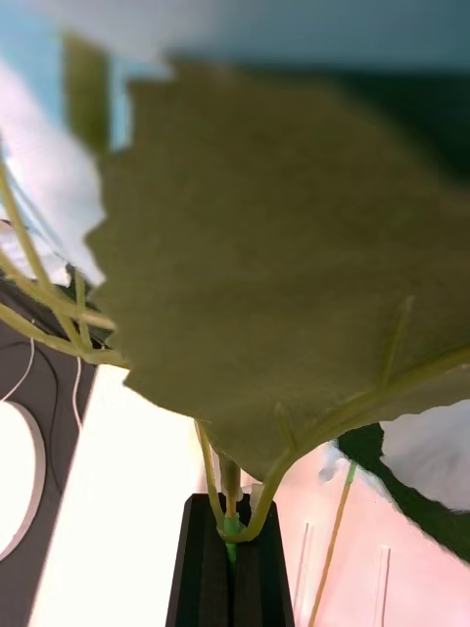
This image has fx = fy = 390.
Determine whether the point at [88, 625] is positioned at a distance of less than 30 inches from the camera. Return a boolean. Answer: True
